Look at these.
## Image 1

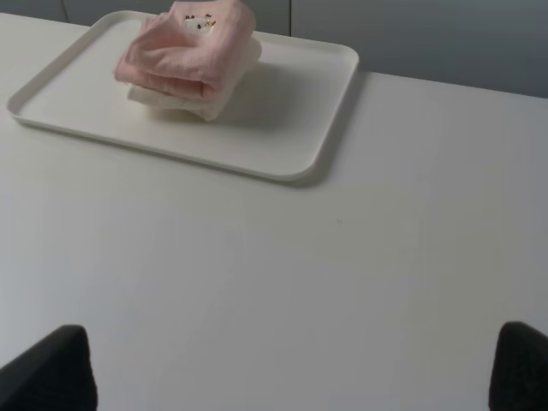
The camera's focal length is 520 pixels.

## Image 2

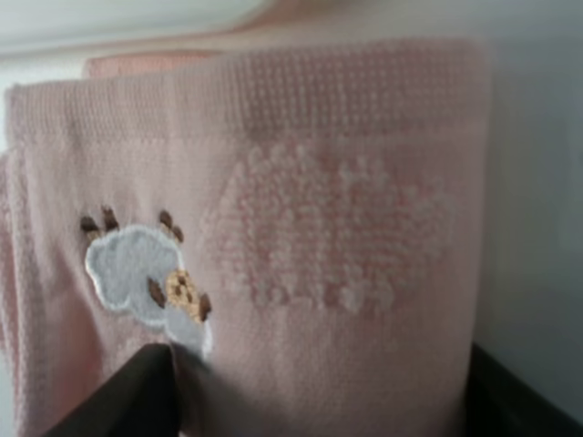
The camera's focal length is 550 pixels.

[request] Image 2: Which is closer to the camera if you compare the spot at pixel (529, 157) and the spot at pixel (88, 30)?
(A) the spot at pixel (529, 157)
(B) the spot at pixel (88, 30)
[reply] A
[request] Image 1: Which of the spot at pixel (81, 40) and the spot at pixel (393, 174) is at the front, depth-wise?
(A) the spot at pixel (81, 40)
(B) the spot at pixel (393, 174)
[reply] B
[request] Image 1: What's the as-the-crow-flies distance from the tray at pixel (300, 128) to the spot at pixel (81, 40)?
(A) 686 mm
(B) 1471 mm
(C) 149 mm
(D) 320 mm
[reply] D
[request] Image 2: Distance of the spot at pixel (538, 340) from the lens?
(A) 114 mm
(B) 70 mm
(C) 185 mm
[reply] A
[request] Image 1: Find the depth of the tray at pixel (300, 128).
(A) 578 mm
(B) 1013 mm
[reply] A
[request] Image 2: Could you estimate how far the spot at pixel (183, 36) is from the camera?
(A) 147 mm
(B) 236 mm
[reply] A
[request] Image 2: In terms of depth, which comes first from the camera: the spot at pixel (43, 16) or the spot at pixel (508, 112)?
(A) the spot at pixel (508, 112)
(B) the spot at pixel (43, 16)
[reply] A
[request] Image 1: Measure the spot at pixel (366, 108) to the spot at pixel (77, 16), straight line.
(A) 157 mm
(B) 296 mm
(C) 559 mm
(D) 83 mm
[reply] C
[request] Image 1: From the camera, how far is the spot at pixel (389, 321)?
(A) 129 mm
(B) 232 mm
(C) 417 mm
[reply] C
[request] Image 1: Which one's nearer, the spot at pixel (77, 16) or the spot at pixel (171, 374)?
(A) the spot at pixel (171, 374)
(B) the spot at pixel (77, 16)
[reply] A
